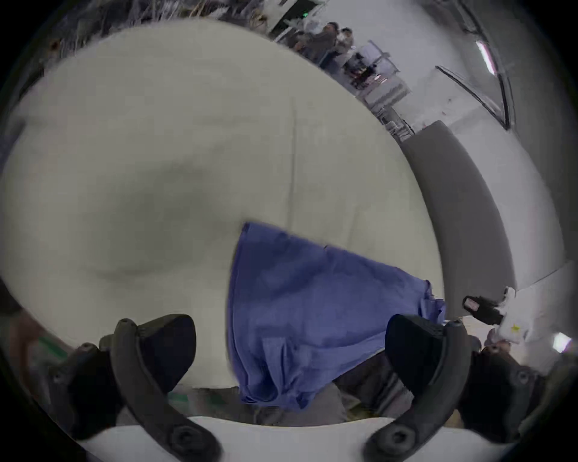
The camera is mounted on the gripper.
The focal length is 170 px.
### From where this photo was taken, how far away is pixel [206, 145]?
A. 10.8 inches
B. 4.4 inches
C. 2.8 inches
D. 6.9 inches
D.

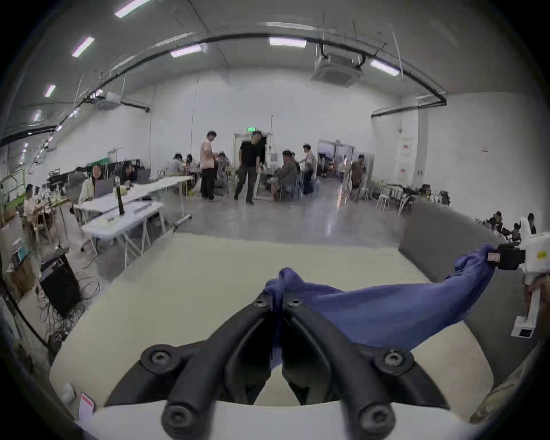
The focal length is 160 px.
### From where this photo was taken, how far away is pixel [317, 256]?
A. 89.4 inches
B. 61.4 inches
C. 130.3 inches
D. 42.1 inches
D.

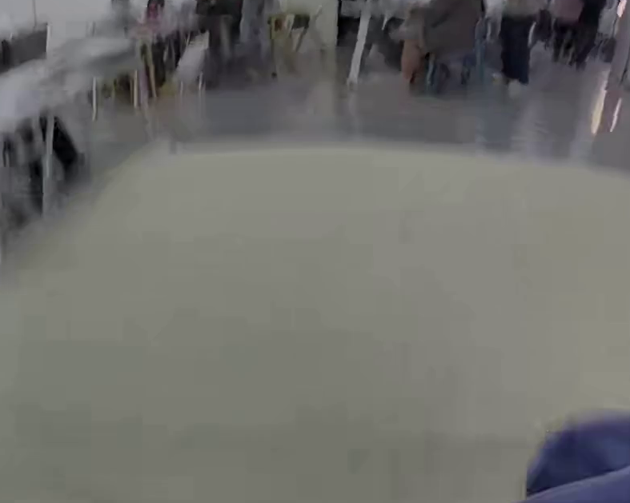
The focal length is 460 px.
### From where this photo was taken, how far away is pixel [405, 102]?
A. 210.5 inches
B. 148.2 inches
B.

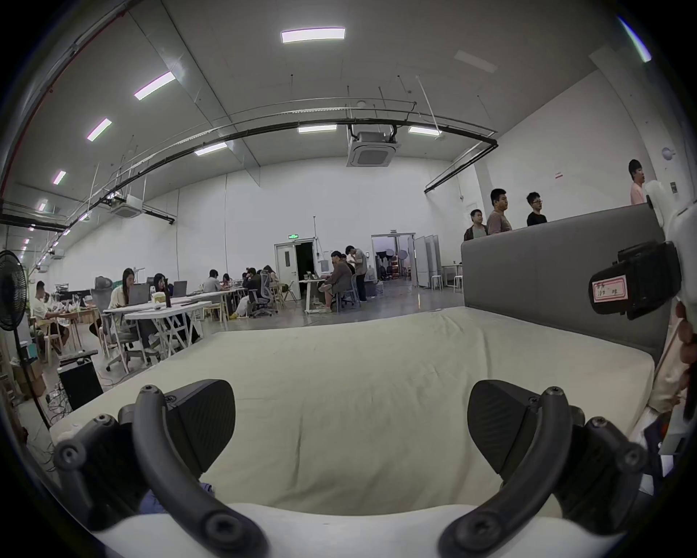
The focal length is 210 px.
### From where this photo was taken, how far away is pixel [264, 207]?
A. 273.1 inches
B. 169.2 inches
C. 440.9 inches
A.

